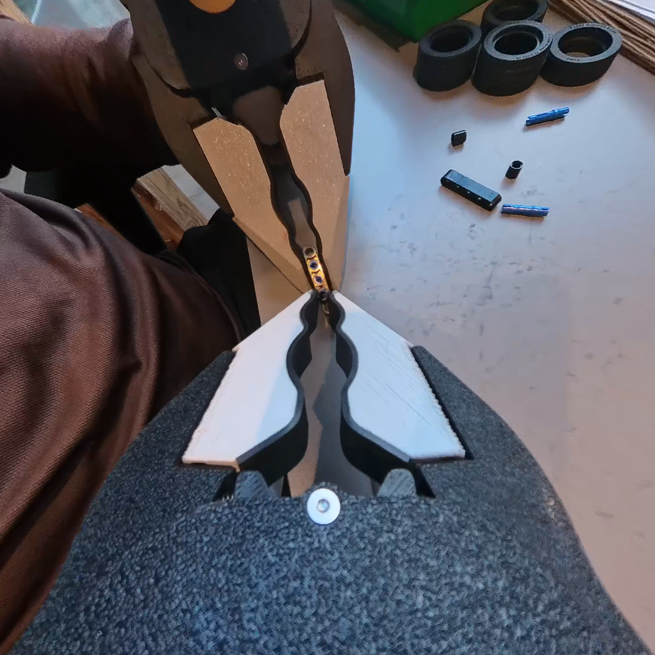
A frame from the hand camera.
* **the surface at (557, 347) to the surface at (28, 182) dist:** 509 mm
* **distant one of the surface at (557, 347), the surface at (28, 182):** The surface at (28, 182)
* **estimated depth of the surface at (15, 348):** 144 mm
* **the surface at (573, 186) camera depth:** 173 mm
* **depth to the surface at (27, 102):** 224 mm
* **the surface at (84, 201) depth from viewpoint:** 326 mm
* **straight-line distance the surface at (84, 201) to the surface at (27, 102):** 115 mm
